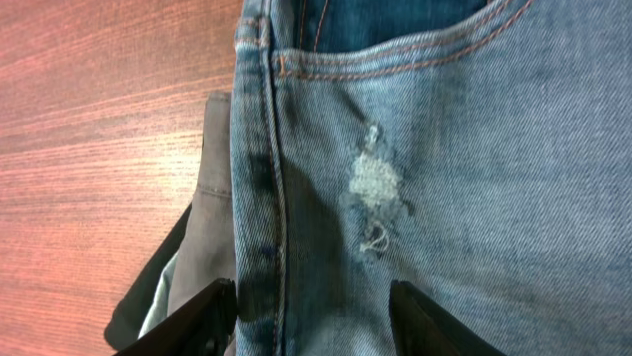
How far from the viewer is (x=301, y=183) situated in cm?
11.6

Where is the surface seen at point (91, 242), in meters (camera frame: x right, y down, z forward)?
(-0.142, 0.041, 0.202)

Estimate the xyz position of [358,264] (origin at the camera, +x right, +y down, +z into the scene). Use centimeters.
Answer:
(1.5, 3.1, 11.6)

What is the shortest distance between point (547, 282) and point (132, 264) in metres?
0.201

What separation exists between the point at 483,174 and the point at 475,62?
0.035 metres

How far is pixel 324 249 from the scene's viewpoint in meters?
0.118

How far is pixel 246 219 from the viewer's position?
0.363 ft

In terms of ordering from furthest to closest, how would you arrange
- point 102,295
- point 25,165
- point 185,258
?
point 25,165 > point 102,295 > point 185,258

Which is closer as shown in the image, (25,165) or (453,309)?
(453,309)

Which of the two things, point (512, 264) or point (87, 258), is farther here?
point (87, 258)

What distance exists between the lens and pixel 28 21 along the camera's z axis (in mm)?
221

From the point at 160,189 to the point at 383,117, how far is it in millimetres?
134

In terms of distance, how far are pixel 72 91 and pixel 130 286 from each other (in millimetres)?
131

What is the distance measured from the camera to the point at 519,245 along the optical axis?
9.8cm

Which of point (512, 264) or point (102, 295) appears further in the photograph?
point (102, 295)

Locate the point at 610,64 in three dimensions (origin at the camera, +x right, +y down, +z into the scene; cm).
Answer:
(8.1, -3.1, 8.9)

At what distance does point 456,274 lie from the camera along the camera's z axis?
0.346 ft

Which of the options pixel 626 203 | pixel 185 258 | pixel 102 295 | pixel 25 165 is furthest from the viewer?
pixel 25 165

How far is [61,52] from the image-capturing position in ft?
0.689

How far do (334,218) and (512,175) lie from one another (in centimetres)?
5.8

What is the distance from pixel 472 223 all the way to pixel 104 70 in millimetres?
217

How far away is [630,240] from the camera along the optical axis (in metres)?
0.088

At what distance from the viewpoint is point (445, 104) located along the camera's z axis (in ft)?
0.337
